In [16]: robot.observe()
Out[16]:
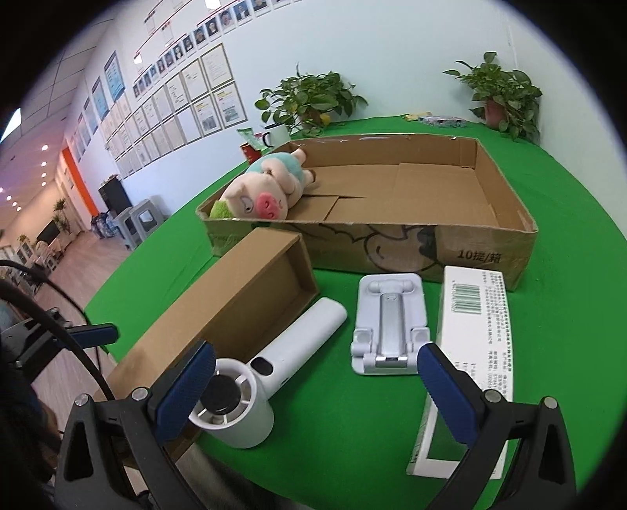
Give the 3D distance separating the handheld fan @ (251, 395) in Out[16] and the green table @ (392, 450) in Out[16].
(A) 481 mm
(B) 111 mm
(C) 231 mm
B
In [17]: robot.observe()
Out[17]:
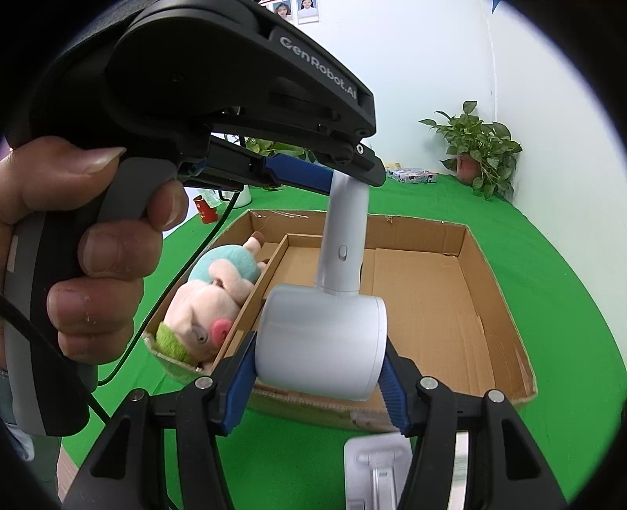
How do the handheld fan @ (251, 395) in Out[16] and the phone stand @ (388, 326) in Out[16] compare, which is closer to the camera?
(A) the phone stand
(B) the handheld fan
B
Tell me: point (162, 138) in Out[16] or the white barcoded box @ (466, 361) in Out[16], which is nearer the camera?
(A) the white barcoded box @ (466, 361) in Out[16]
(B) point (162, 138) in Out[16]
A
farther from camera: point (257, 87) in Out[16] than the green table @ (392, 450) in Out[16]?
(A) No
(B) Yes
B
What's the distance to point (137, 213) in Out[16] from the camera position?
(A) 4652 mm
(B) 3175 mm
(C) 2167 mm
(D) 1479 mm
C
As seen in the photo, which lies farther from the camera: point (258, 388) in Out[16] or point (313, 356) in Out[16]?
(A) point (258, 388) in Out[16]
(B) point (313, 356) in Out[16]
B
